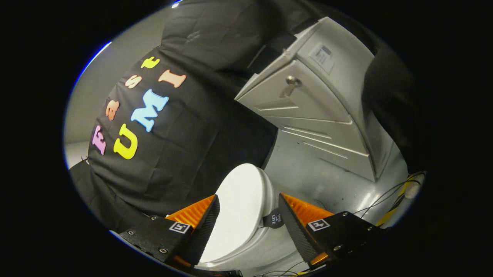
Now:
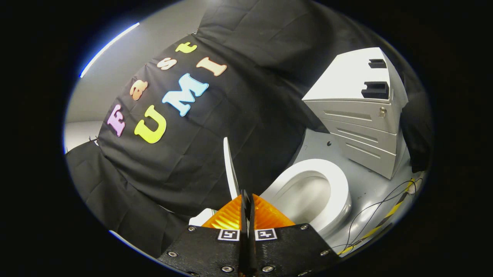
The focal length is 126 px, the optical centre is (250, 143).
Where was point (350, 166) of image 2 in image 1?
[322, 166]
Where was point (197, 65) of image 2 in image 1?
[159, 79]
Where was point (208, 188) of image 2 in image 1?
[182, 197]
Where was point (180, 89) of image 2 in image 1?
[144, 105]
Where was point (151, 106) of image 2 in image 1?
[124, 124]
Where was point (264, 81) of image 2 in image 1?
[223, 84]
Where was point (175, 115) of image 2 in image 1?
[143, 131]
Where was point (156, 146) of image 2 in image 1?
[132, 161]
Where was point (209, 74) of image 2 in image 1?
[170, 86]
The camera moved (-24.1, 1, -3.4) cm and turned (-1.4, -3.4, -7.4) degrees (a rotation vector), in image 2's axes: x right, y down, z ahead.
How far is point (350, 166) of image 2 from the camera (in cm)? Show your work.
In image 1: (322, 166)
Lens distortion: too large to triangulate
Depth ~ 64.5 cm
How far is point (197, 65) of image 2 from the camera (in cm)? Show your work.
In image 1: (159, 79)
Lens distortion: too large to triangulate
Depth ~ 91.6 cm
